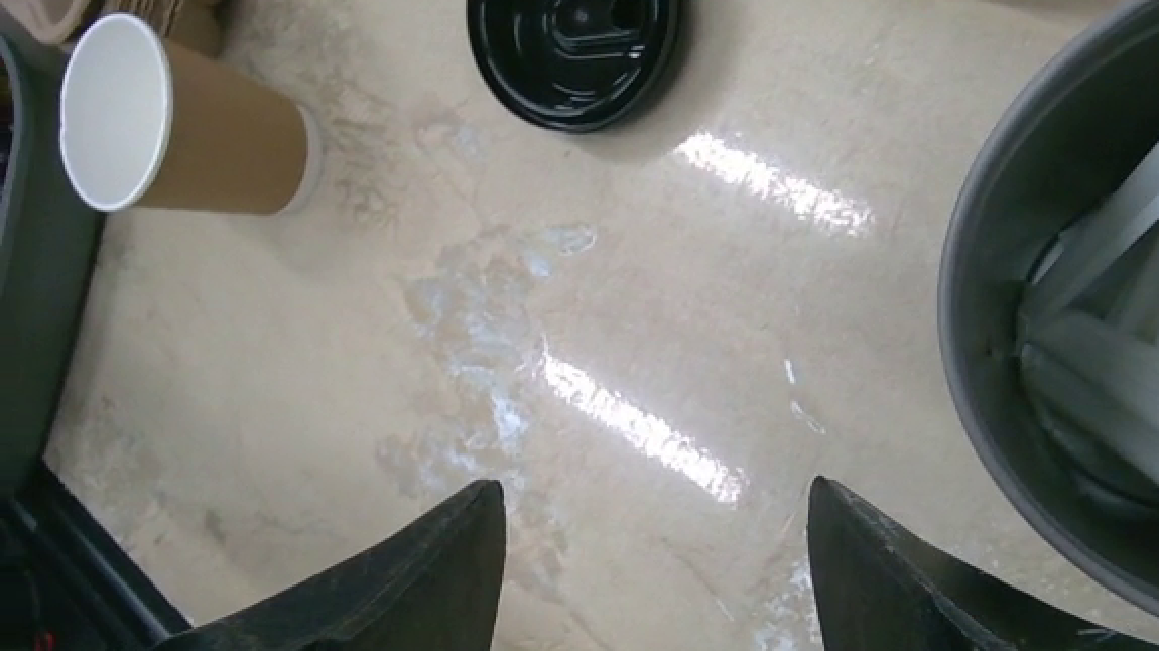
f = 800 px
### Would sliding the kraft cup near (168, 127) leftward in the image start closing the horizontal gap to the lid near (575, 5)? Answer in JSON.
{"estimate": "no"}

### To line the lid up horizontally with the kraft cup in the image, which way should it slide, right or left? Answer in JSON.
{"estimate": "left"}

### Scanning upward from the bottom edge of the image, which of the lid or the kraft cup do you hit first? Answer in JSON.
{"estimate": "the kraft cup"}

